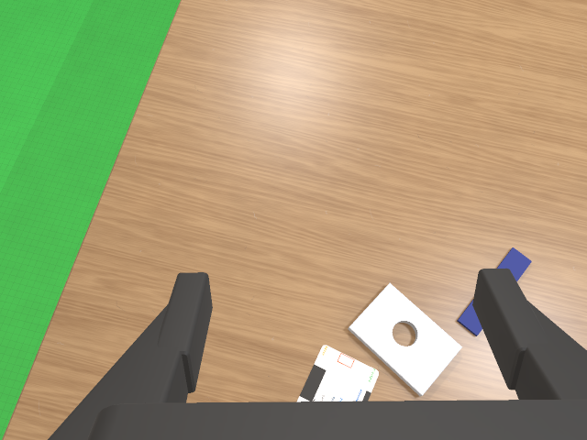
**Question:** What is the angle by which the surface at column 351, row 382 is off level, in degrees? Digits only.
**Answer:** 0

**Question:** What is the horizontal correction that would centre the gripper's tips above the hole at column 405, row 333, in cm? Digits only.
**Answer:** 10.5

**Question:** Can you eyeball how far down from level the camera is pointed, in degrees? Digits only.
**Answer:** 68

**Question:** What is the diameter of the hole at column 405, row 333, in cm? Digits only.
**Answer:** 2.2

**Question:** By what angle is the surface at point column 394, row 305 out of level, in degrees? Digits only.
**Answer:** 0

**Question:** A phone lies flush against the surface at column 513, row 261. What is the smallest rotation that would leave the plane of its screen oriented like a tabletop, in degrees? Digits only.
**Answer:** 0

